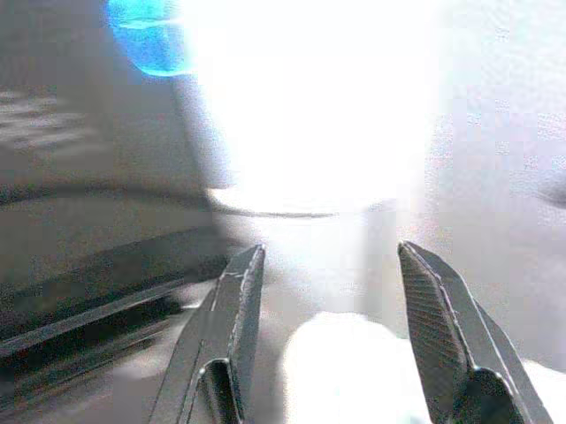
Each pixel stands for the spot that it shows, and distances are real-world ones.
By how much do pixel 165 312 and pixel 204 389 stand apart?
0.167m

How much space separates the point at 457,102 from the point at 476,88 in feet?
0.101

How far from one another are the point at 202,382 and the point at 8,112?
7.28 inches

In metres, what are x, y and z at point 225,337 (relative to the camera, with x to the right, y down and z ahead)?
(-0.013, 0.026, 0.074)

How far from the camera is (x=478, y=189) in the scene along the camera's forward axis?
495 millimetres

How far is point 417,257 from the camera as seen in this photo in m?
0.098

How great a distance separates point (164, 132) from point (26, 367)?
0.497ft

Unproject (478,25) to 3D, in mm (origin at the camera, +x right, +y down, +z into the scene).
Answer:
(230, -223, 435)

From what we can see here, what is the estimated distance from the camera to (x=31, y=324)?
0.674 feet

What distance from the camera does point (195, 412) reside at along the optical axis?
64mm

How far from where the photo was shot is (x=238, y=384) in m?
0.076

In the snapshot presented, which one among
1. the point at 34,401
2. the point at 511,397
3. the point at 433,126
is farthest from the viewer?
the point at 433,126

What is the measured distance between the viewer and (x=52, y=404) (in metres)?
0.202

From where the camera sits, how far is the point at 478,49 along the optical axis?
1.451ft

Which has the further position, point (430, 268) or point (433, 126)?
point (433, 126)

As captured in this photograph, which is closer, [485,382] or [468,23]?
[485,382]

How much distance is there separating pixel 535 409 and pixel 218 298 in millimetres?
64

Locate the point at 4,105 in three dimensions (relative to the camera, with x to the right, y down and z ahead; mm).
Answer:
(-139, -51, 177)

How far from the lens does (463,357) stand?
0.069 meters

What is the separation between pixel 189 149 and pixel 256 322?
0.498ft

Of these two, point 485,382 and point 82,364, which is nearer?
point 485,382

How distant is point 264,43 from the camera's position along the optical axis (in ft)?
1.219

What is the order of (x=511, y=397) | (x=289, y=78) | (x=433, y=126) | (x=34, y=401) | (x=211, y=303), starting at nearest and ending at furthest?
(x=511, y=397), (x=211, y=303), (x=34, y=401), (x=289, y=78), (x=433, y=126)
